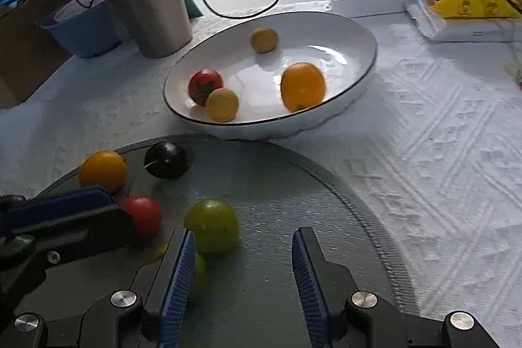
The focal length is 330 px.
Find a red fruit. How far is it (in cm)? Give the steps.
Pixel: (206, 81)
Edges: (191, 98), (217, 72)
Size in pixels = √((217 - 191)² + (98 - 72)²) = 37 px
Real size ≈ 2.9 cm
Depth = focal length × real size / size in pixels = 330 × 2.9 / 37 = 25.9 cm
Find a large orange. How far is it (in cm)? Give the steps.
Pixel: (302, 84)
Edges: (280, 91), (324, 79)
Size in pixels = √((324 - 280)² + (91 - 79)²) = 46 px
Real size ≈ 3.1 cm
Depth = focal length × real size / size in pixels = 330 × 3.1 / 46 = 22.2 cm
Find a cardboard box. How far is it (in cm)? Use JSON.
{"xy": [8, 62], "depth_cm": 39.7}
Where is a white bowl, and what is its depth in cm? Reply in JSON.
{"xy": [326, 40], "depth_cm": 28.9}
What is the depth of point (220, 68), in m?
0.315
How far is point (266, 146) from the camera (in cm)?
22.4
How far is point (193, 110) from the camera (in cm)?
26.2
